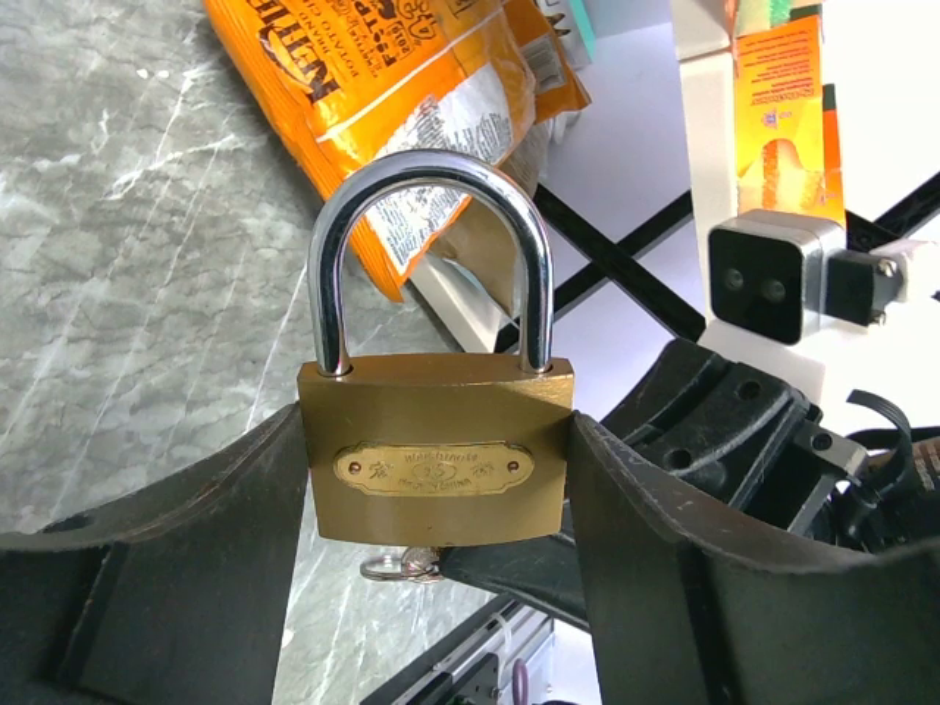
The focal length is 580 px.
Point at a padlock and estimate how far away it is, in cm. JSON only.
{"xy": [435, 448], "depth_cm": 14.0}
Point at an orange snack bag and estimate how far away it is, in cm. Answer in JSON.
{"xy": [357, 81], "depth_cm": 29.1}
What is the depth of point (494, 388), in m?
0.134
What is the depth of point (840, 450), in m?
0.176
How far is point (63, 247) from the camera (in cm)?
22.6
